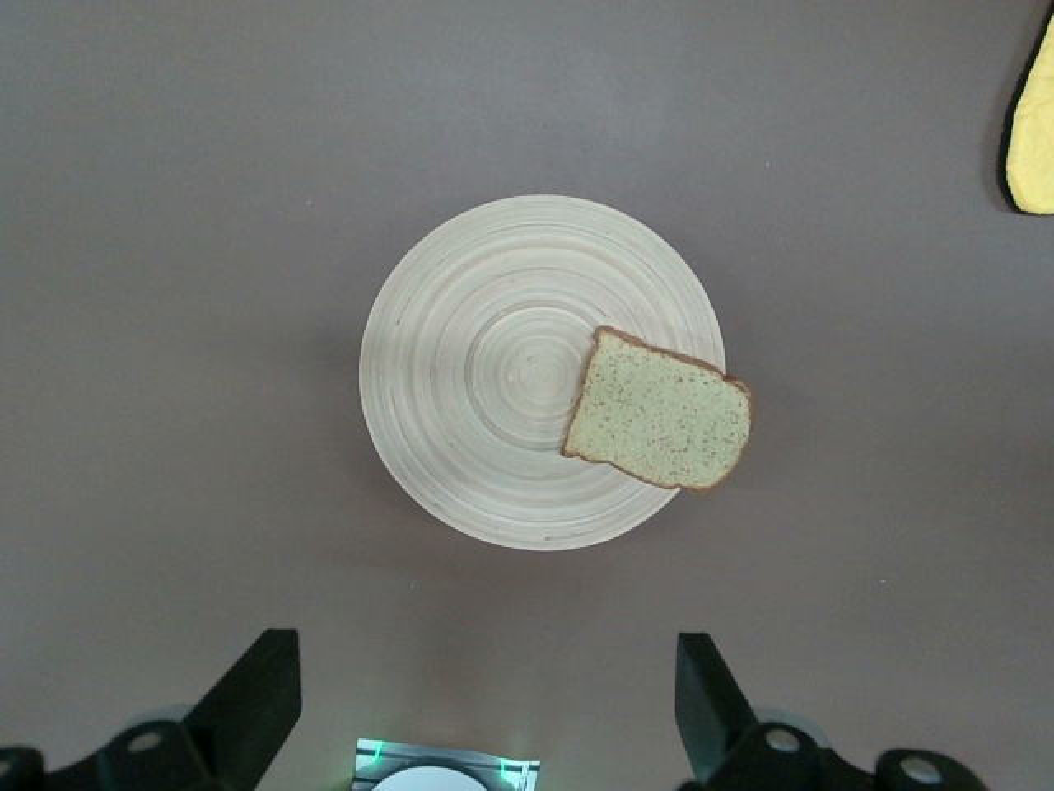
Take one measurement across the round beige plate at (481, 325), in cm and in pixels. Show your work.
True size ≈ 30.1 cm
Edge pixels: (470, 534), (600, 205)
Apparent size = √((600 - 470)² + (534 - 205)²) = 354 px
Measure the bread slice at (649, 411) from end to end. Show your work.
True size ≈ 13.8 cm
Edge pixels: (581, 389), (744, 442)
Apparent size = √((744 - 581)² + (442 - 389)²) = 171 px
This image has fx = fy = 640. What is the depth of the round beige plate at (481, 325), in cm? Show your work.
Distance = focal length × true size / apparent size = 640 × 30.1 / 354 = 54.4 cm
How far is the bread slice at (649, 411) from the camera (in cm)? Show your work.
Distance = focal length × true size / apparent size = 640 × 13.8 / 171 = 51.6 cm
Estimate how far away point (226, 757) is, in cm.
11.5
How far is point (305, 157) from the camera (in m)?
0.508
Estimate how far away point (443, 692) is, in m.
0.656
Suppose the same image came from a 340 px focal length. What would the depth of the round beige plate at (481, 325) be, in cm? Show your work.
Distance = focal length × true size / apparent size = 340 × 30.1 / 354 = 28.9 cm
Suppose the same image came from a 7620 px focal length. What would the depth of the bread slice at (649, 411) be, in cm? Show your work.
Distance = focal length × true size / apparent size = 7620 × 13.8 / 171 = 614.9 cm
